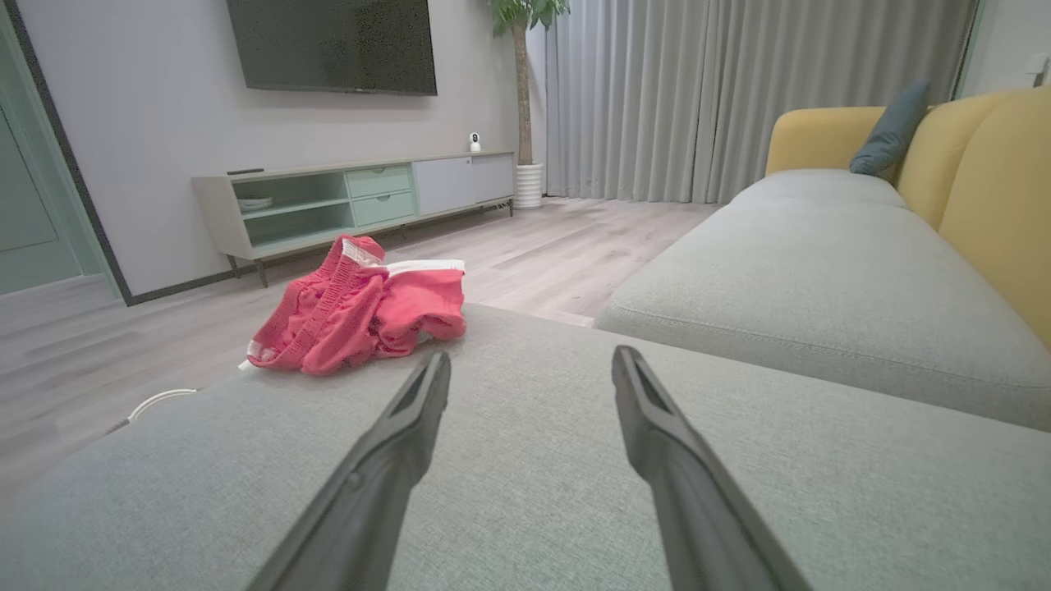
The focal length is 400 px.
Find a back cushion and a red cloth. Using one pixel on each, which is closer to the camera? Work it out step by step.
Back cushion: at (950, 124), depth ≈ 122.0 cm
Red cloth: at (355, 310), depth ≈ 39.2 cm
Comparison: 39.2 < 122.0
Closer: red cloth
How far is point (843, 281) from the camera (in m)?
0.579
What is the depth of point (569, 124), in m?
3.931
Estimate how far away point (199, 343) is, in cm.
140.4
